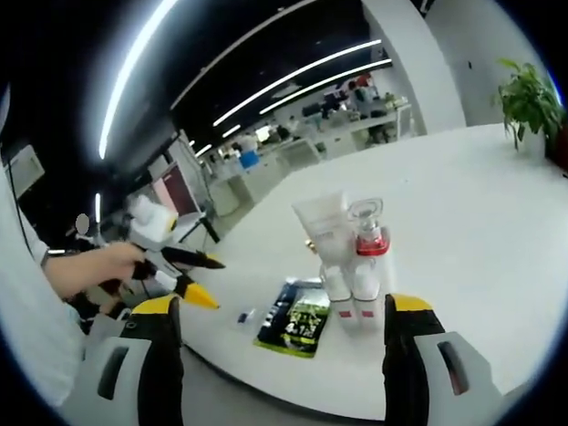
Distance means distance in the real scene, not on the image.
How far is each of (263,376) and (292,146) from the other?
7.057ft

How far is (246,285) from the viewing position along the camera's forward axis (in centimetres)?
43.6

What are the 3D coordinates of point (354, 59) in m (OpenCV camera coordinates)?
(1.535, -3.317, 2.999)

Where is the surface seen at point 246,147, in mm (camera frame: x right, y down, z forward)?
(-854, -1508, 4206)

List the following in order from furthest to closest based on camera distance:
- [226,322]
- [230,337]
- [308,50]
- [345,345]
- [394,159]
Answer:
1. [308,50]
2. [394,159]
3. [226,322]
4. [230,337]
5. [345,345]

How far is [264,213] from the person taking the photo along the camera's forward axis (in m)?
0.841

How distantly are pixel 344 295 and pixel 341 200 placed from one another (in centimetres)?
10.4

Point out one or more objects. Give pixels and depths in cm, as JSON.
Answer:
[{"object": "tube", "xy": [325, 244], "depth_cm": 22.4}, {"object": "pump bottle", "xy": [366, 254], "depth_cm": 18.8}]

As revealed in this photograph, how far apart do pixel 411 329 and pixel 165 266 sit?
288mm

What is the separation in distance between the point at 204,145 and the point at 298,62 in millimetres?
3071

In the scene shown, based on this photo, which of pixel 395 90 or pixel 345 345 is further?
pixel 395 90

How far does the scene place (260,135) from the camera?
4.478 meters

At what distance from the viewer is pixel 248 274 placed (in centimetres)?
48.0

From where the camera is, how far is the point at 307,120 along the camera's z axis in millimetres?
4115

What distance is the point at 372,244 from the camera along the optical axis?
0.186 m

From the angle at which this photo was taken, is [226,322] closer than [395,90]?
Yes

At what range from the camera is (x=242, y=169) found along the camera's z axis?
3230 mm

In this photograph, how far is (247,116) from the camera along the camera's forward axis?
425.5 cm
